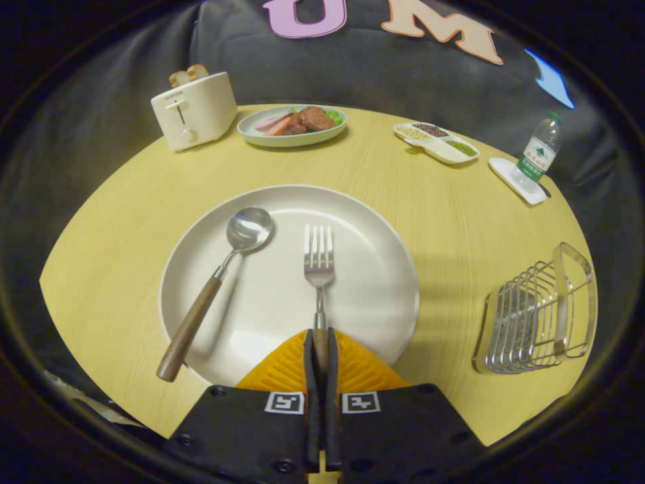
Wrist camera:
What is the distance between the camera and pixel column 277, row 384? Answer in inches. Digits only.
2.9
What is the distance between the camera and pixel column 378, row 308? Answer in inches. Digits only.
6.6
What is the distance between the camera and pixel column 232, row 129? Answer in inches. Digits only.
16.1
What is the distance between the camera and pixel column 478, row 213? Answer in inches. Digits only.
9.9
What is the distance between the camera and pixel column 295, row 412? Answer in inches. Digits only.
2.0
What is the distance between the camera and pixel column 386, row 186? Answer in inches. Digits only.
11.0
